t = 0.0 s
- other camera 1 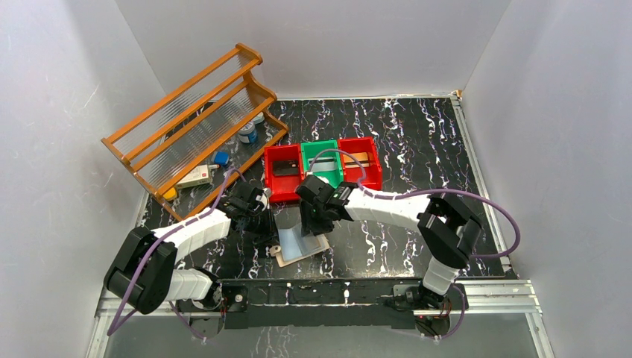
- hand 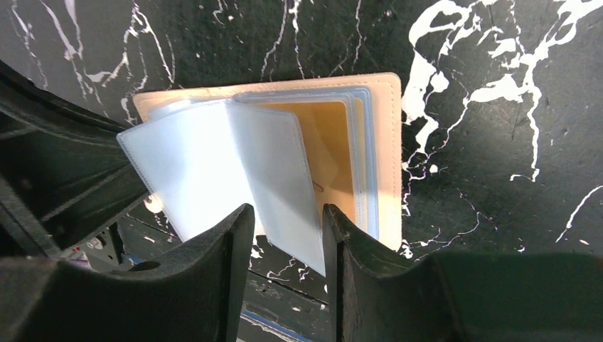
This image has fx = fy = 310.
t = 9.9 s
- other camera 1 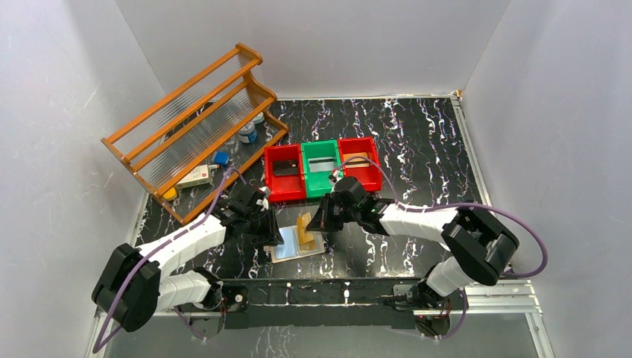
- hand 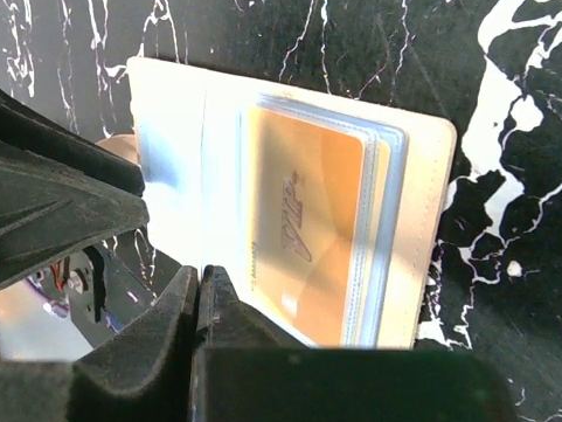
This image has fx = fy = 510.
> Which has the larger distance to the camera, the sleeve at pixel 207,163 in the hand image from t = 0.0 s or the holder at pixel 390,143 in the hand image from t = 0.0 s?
The sleeve lies farther out.
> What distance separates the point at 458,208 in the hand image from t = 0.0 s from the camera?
About 16.1 cm from the camera.
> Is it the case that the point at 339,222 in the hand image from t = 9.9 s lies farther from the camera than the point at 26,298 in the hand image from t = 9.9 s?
No.
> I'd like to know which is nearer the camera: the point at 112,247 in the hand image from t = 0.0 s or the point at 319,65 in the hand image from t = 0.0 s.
The closer one is the point at 319,65 in the hand image from t = 0.0 s.
